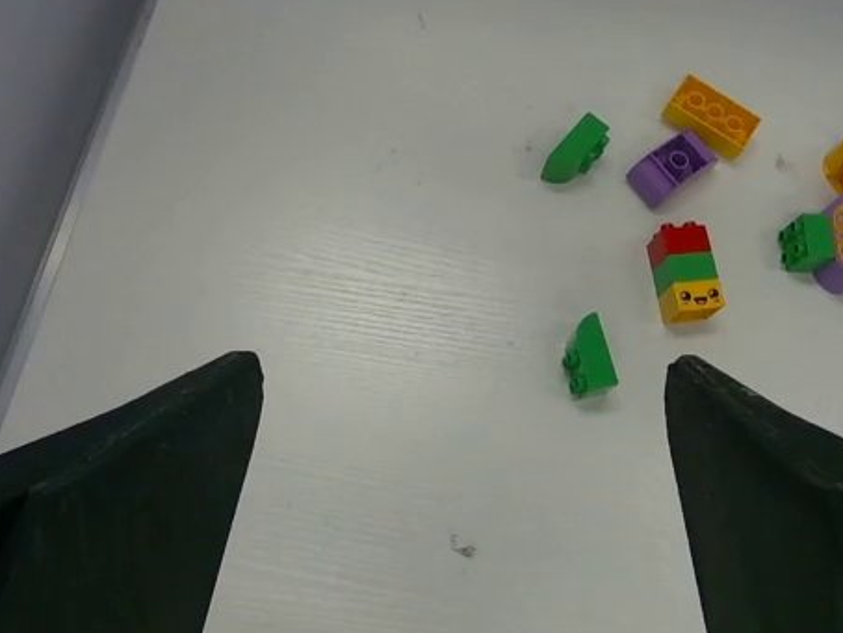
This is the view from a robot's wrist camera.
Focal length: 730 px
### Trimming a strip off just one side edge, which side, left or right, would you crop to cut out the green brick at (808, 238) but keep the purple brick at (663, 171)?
right

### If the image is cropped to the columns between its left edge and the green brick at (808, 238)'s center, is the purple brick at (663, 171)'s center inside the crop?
yes

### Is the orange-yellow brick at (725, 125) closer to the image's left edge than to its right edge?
no

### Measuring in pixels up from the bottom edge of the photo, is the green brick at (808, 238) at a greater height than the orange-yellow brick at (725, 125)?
no

